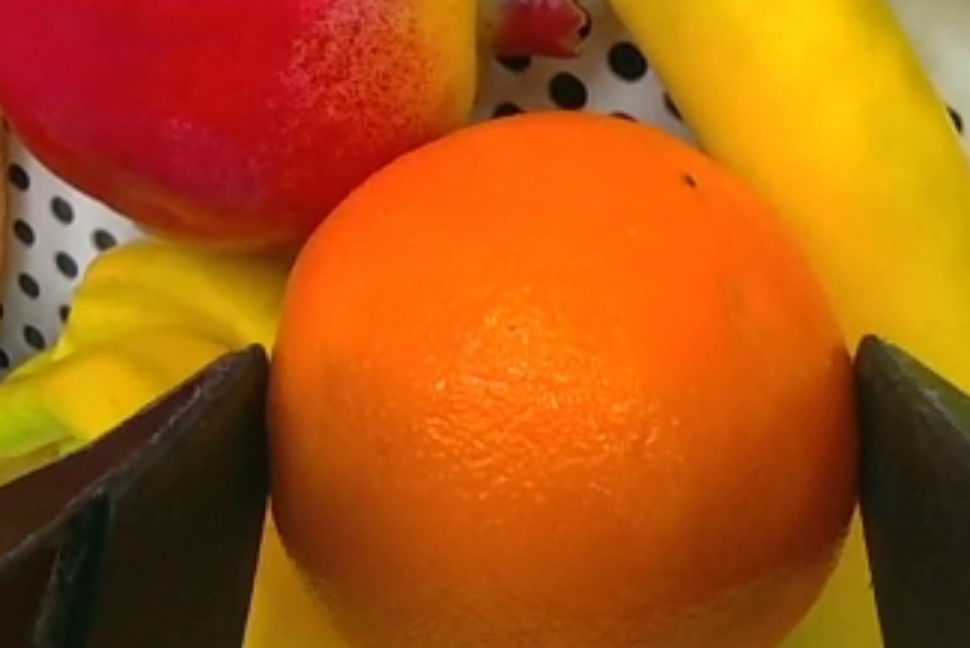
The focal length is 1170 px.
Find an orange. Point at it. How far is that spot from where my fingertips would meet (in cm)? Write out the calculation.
Where the fingertips would meet: at (568, 374), depth: about 14.9 cm
Orange: at (568, 389), depth: about 11.4 cm
Forward = object depth - fingertip depth = 11.4 - 14.9 = -3.5 cm
Right of the fingertips: about 0.0 cm
Down from the fingertips: about -0.3 cm
Straight-line distance = sqrt(forward^2 + right^2 + down^2) = sqrt((-3.5)^2 + 0.0^2 + (-0.3)^2) = 3.5 cm
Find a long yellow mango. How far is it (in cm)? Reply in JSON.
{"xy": [786, 61], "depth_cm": 15.6}
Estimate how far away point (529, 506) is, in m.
0.113
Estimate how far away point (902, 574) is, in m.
0.127
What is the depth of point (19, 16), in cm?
14.7
